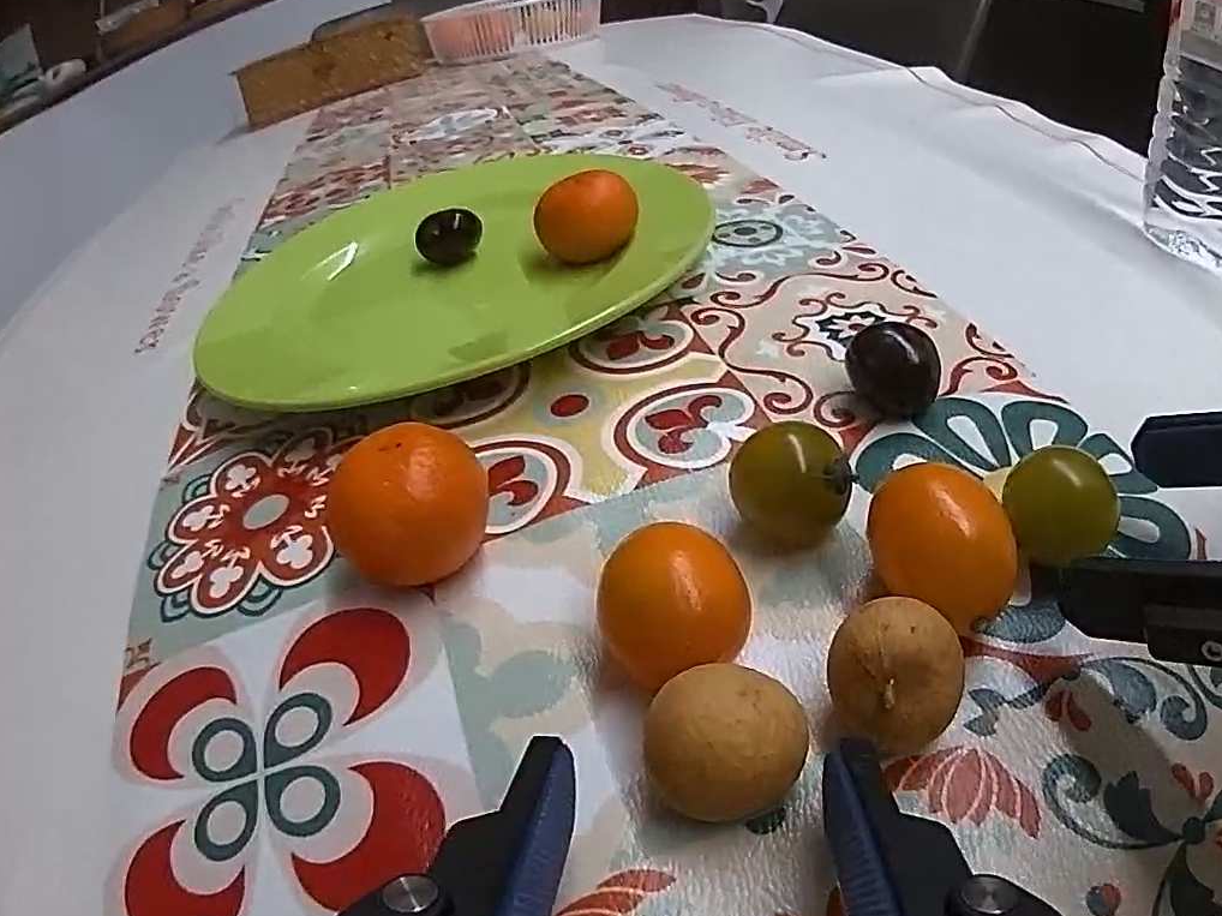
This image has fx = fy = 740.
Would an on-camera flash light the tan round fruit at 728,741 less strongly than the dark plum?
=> no
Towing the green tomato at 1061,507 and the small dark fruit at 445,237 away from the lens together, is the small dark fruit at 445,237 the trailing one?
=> no
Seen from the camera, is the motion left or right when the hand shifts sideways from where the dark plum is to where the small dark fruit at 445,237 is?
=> left
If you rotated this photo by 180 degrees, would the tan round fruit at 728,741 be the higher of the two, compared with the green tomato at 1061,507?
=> yes
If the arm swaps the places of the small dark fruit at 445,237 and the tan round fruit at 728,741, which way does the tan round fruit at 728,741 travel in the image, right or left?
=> left
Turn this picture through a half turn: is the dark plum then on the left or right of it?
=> left
